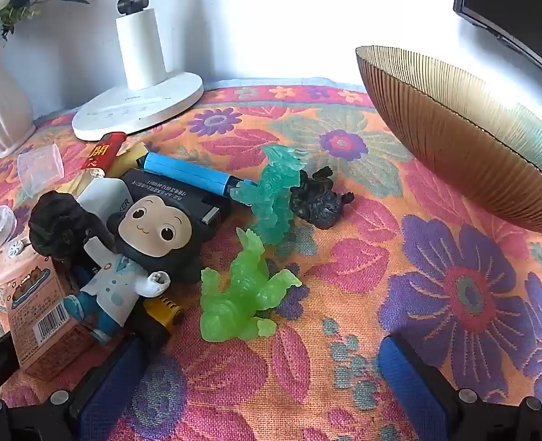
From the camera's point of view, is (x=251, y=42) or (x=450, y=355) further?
(x=251, y=42)

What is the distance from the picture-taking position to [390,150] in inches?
8.24

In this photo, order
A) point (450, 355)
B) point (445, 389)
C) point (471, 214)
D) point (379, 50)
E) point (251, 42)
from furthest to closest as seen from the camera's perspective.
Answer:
point (251, 42) → point (379, 50) → point (471, 214) → point (450, 355) → point (445, 389)

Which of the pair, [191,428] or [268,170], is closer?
[191,428]

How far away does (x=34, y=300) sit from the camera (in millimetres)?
88

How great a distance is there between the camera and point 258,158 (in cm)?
19.2

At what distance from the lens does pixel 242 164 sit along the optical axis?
0.187 metres

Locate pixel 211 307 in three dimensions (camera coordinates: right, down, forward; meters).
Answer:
(-0.022, 0.031, 0.095)

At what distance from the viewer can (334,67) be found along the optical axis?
0.347 m

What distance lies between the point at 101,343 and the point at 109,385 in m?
0.039

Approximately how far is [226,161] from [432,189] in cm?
15.1

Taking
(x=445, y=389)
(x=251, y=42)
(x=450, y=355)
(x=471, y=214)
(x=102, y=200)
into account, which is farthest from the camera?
(x=251, y=42)

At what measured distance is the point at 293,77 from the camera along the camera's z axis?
1.185ft

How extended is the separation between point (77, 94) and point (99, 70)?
0.210ft

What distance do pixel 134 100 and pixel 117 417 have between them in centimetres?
29.0

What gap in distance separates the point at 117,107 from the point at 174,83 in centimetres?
7.1

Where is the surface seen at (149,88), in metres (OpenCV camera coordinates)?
(-0.139, -0.161, 0.277)

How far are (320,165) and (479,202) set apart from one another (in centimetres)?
11.5

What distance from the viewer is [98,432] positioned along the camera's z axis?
0.052 m

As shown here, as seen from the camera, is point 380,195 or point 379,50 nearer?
point 380,195

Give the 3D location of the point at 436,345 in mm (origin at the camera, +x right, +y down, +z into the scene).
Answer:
(77, 54, 100)

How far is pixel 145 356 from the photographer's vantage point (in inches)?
3.67

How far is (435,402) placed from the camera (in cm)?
5.6
